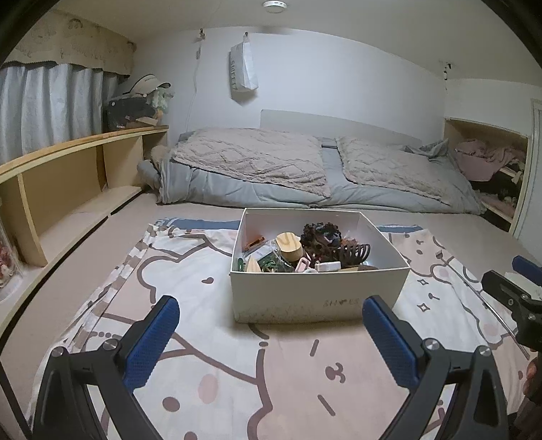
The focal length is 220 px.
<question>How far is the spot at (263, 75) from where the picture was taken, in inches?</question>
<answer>roughly 41.9 in</answer>
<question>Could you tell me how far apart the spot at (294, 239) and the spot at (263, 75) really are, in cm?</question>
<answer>roughly 106.8 cm</answer>
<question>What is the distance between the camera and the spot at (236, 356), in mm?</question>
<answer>roughly 276 mm</answer>
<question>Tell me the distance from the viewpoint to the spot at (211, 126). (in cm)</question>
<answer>roughly 117.1 cm</answer>
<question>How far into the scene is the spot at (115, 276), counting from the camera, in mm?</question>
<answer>roughly 362 mm</answer>
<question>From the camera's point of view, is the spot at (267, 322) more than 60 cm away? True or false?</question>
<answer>false</answer>
